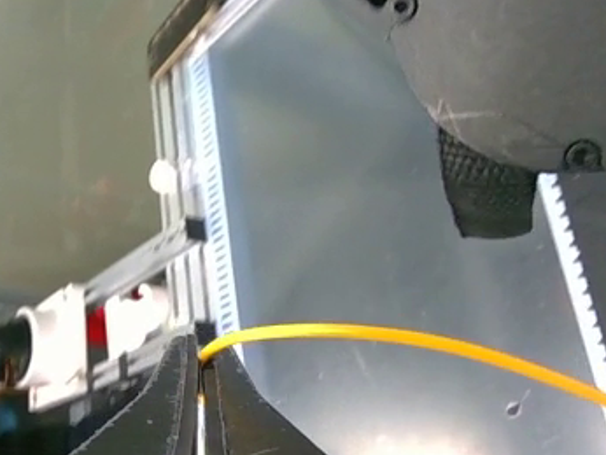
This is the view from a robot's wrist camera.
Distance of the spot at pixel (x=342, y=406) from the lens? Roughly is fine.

The spot at pixel (x=342, y=406) sits about 0.59 meters away.

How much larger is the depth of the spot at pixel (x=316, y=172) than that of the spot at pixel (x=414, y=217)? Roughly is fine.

The spot at pixel (x=316, y=172) is farther by 0.09 meters.

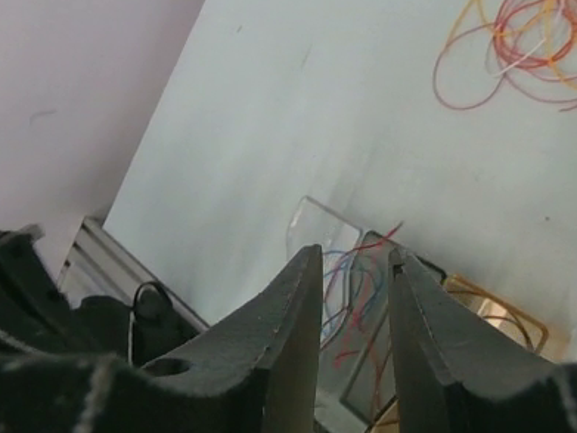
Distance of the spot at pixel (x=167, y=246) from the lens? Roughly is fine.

The spot at pixel (x=167, y=246) sits about 0.74 meters away.

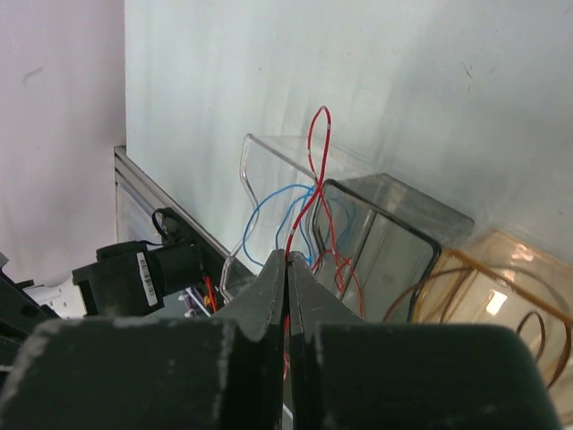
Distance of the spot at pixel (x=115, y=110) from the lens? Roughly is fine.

The spot at pixel (x=115, y=110) sits about 0.61 meters away.

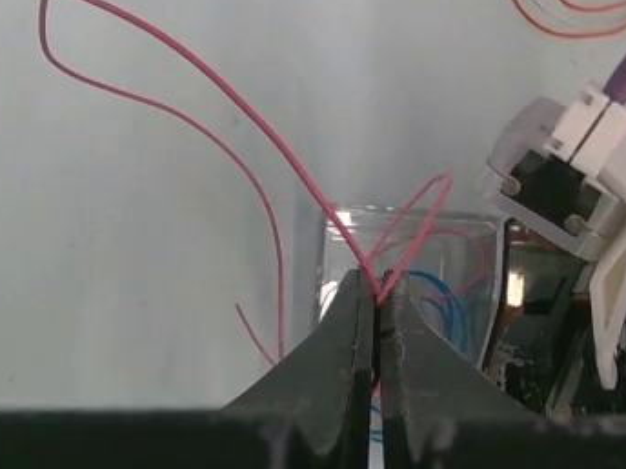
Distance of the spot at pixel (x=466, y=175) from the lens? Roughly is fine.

The spot at pixel (x=466, y=175) sits about 0.37 meters away.

